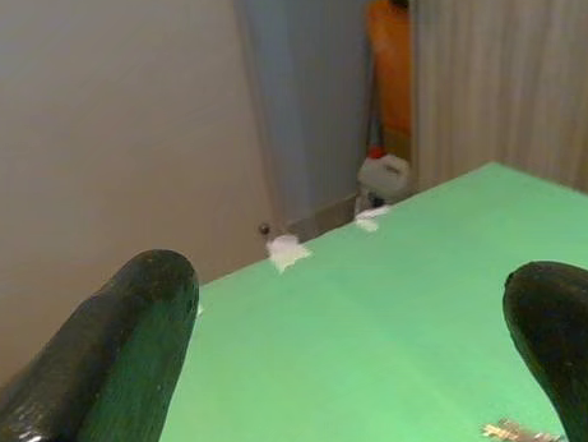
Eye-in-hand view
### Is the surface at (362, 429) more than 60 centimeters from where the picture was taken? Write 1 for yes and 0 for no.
0

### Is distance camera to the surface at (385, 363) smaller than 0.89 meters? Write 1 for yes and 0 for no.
1

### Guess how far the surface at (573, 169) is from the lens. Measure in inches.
31.1 inches

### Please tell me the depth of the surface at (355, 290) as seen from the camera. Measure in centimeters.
52.5 centimeters

